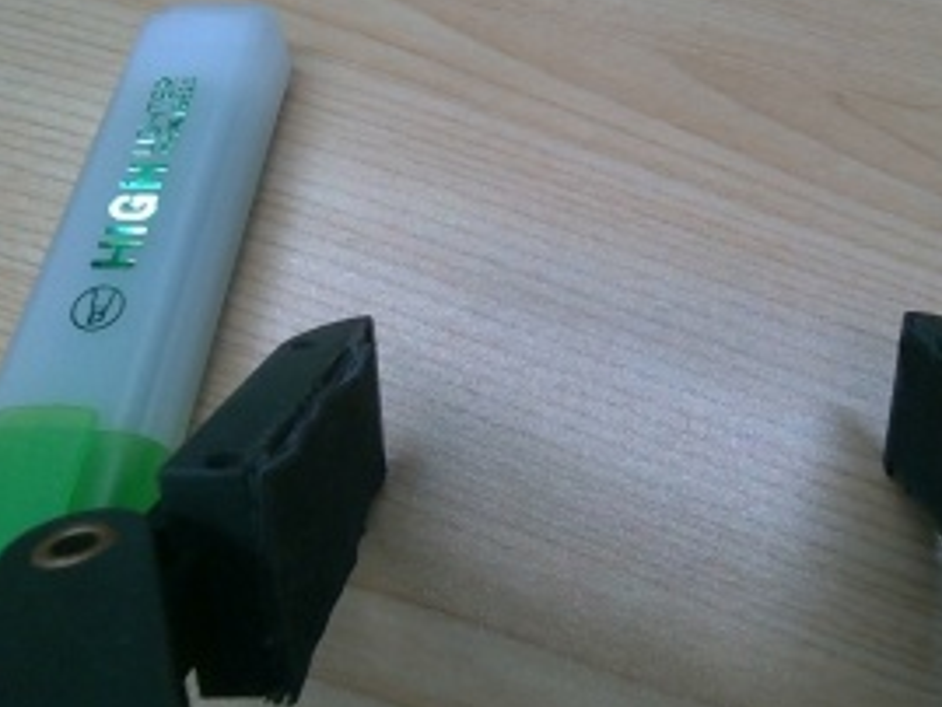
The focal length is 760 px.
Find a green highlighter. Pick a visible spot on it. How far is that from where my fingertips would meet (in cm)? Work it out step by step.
Where the fingertips would meet: pixel (629, 352), depth: about 11.2 cm
Green highlighter: pixel (82, 421), depth: about 9.3 cm
Forward = object depth - fingertip depth = 9.3 - 11.2 = -1.9 cm
Right of the fingertips: about -6.9 cm
Down from the fingertips: about 0.8 cm
Distance = sqrt(forward^2 + right^2 + down^2) = sqrt((-1.9)^2 + (-6.9)^2 + 0.8^2) = 7.2 cm
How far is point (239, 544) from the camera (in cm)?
6.1
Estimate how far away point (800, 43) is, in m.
0.147
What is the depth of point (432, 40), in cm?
14.8
